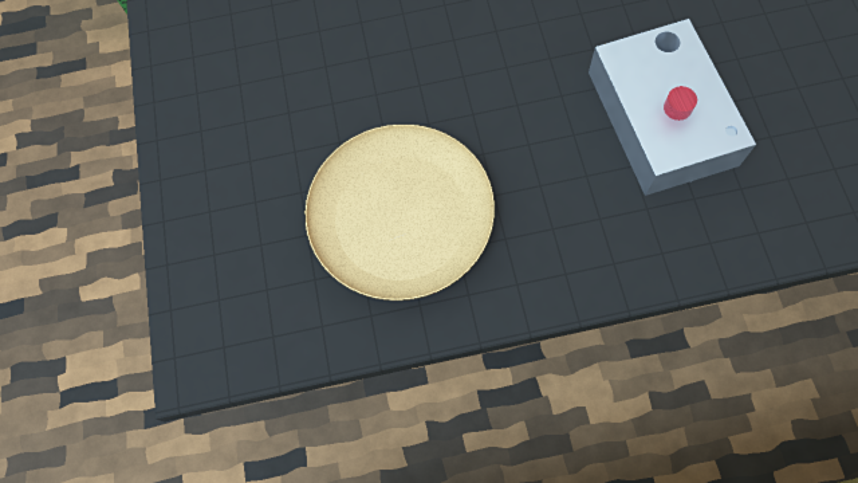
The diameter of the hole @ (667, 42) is 0.03 m.
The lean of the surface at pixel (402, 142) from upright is 58°.
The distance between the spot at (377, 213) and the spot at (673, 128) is 0.37 m.
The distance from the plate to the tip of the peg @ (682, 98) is 0.02 m.
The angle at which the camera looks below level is 70°.
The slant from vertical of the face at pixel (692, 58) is 90°.
